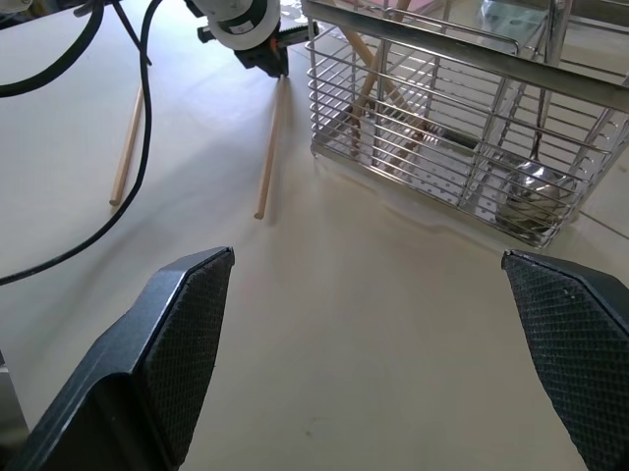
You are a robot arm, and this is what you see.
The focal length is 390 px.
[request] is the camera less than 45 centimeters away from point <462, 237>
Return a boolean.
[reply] True
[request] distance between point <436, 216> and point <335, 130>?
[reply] Around 11.9 centimeters.
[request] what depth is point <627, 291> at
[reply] Around 6.9 centimeters.
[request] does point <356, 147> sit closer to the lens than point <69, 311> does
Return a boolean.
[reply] False
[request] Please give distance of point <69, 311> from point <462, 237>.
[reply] Around 28.8 centimeters.
